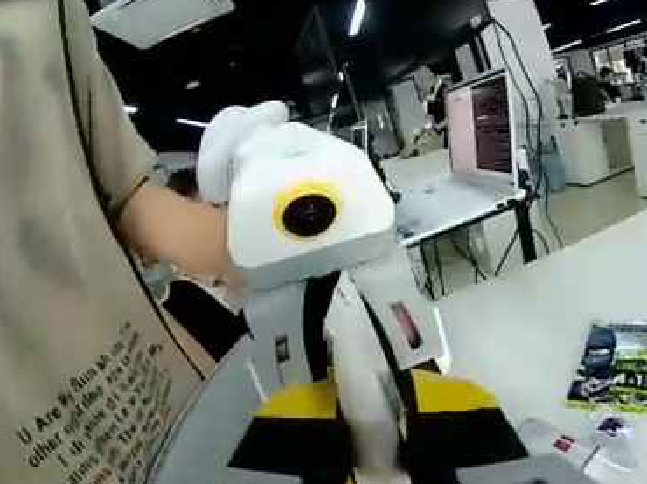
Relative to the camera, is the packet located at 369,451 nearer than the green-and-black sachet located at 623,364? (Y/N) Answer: Y
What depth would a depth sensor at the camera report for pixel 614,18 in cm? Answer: Estimated at 325.5 cm.
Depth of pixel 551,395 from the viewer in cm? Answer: 31.1 cm from the camera.
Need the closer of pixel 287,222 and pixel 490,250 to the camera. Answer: Pixel 287,222 sits closer.
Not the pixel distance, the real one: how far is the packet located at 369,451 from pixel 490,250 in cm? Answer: My estimate is 216.0 cm.
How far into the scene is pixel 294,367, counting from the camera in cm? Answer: Somewhere near 15.2 cm.
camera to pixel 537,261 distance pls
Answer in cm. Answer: Around 61.0 cm.
